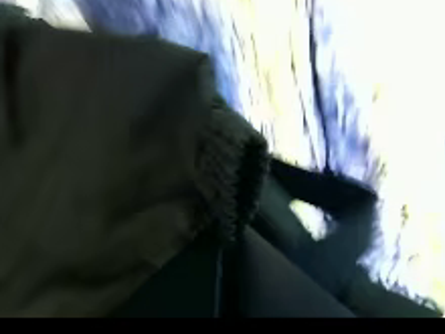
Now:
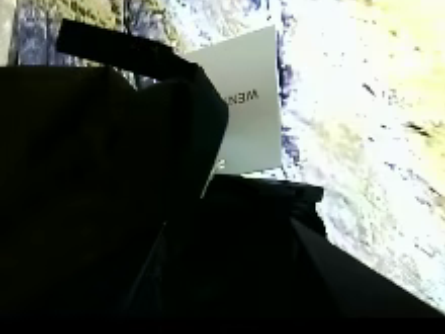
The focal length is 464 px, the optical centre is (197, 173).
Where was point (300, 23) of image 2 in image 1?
out of view
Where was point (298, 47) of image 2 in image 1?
out of view
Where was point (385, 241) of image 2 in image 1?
out of view
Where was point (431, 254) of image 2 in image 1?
out of view
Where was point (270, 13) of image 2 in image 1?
out of view
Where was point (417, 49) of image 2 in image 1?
out of view
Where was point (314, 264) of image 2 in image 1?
on the gripper
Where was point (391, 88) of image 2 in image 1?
out of view
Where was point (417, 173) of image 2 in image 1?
out of view
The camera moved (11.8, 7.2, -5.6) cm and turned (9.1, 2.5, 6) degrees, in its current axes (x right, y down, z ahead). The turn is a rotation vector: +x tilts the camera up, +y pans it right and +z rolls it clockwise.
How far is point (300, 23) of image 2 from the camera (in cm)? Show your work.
Match in image 1: out of view, so can't triangulate
Estimated depth ≈ 30.5 cm
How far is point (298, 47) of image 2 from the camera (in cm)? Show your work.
Match in image 1: out of view, so can't triangulate
Estimated depth ≈ 30.6 cm
